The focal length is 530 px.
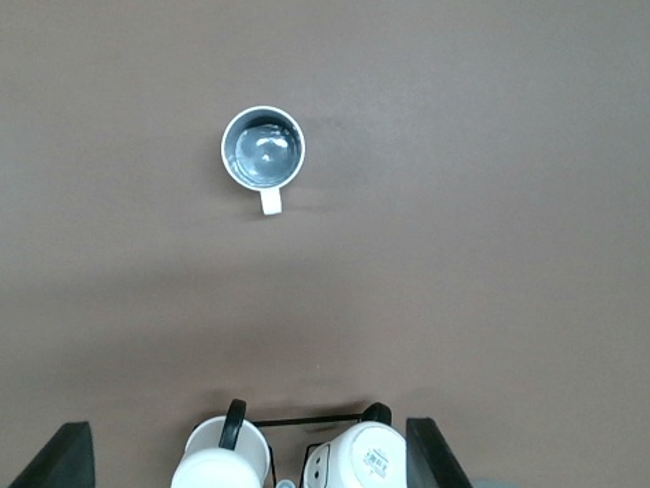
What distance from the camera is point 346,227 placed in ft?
2.042

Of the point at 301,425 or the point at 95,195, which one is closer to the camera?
the point at 95,195

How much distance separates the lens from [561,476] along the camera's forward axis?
2.220 feet

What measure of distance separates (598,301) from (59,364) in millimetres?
649

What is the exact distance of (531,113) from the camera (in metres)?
0.618

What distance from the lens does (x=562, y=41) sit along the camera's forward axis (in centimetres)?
60.9

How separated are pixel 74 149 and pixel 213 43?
20.1cm

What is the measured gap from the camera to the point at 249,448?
55.9 centimetres

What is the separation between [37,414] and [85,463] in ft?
1.922

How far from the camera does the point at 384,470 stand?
0.511 meters

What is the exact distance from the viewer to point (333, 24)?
0.592m

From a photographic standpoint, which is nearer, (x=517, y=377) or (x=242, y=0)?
(x=242, y=0)

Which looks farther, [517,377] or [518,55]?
[517,377]

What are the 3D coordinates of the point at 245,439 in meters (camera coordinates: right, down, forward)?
(-0.086, 0.210, 0.569)

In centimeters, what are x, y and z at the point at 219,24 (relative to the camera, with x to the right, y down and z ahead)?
(-11.9, -24.7, 58.5)

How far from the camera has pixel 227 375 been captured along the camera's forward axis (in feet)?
2.092

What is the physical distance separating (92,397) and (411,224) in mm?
438

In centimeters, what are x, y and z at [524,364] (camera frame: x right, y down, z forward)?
(23.7, 14.5, 65.6)

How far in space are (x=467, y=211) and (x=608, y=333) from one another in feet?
0.740

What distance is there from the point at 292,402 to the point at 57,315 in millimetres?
302

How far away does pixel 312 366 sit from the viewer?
0.642 metres
